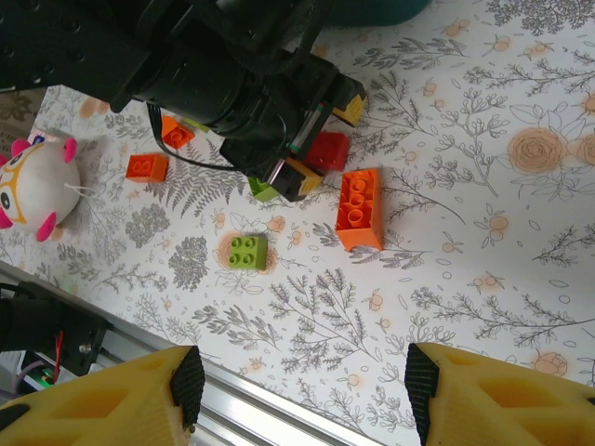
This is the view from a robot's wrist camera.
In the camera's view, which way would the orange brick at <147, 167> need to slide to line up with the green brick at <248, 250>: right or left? Right.
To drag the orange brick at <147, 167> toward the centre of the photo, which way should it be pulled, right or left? Right.
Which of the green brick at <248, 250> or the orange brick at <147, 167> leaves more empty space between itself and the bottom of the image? The orange brick.
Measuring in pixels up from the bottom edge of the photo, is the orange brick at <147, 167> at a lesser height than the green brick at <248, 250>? No.
